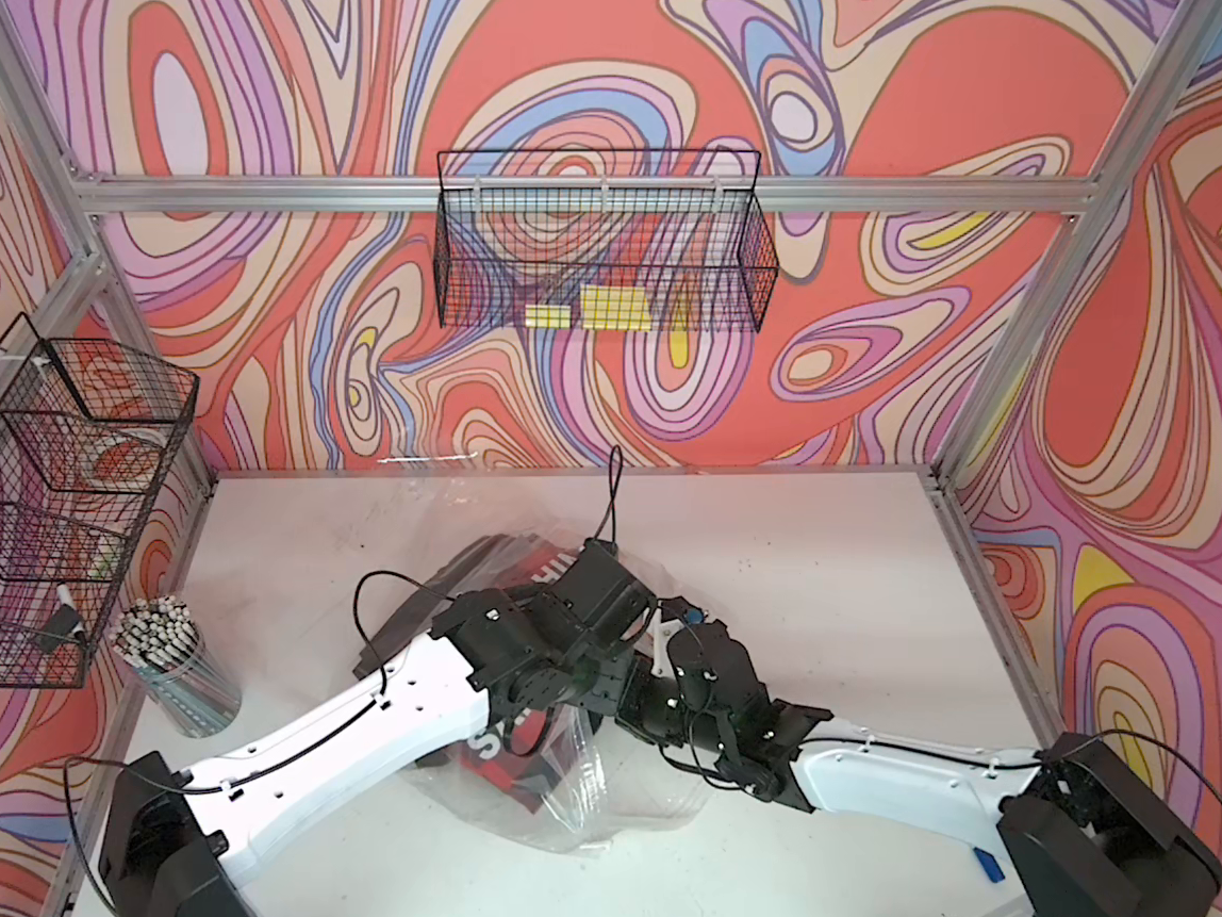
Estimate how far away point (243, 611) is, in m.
1.071
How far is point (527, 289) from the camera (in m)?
1.040
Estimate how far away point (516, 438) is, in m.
1.229
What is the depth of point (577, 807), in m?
0.758
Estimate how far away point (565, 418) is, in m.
1.205
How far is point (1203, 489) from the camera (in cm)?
78.7
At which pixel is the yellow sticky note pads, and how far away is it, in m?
(601, 311), 0.847 m
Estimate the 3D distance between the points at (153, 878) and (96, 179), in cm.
80.3
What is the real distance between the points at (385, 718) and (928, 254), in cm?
93.3
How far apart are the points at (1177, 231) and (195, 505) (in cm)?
132.2
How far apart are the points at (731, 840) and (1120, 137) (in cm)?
89.7
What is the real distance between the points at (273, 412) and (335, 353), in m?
0.155
